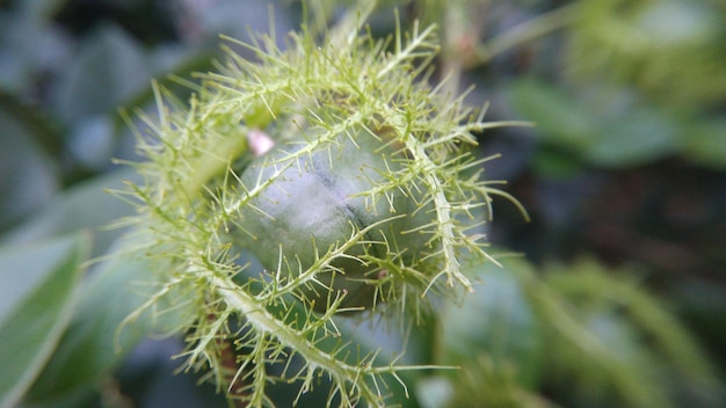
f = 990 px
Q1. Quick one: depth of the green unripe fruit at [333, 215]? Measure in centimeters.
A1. 9.5 cm or so.

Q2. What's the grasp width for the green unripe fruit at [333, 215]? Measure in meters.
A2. It measures about 0.019 m.

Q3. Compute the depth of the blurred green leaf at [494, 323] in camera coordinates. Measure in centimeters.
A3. 14.1 cm, roughly.

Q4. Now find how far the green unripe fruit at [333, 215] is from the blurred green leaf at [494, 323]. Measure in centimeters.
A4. Somewhere around 5.3 cm.

